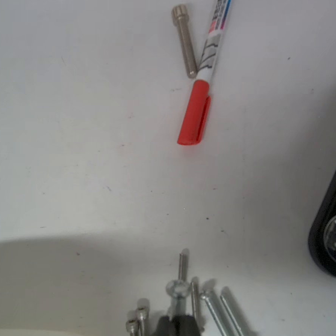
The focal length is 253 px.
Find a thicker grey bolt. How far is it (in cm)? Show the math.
Location: (184, 40)
Edge pixels: (178, 4), (191, 78)
Size in pixels = sqrt((191 - 178)^2 + (78 - 4)^2) = 75 px
Real size ≈ 5.5 cm
Depth = focal length * real size / size in pixels = 253 * 5.5 / 75 = 18.6 cm
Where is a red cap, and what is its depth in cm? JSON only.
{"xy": [195, 114], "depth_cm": 16.7}
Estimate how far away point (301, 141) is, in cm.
16.0
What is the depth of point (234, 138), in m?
0.169
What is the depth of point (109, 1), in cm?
20.7
